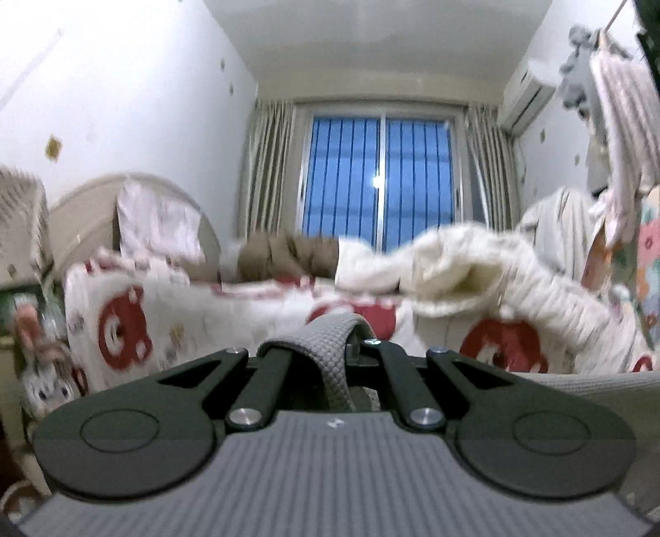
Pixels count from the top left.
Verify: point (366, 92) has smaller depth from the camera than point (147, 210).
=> no
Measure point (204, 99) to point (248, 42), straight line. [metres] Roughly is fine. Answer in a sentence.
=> The direct distance between point (204, 99) and point (248, 42) works out to 0.8 meters.
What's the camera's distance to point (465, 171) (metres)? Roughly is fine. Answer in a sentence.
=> From where the picture was taken, point (465, 171) is about 2.5 meters away.
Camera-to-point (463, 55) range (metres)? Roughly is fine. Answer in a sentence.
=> The camera is separated from point (463, 55) by 2.1 meters.
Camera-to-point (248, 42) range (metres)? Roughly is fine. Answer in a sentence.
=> Point (248, 42) lies at roughly 2.1 meters from the camera.
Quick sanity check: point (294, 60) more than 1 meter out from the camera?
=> yes
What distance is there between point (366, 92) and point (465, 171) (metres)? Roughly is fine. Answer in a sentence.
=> Going straight from point (366, 92) to point (465, 171) covers 1.2 meters.
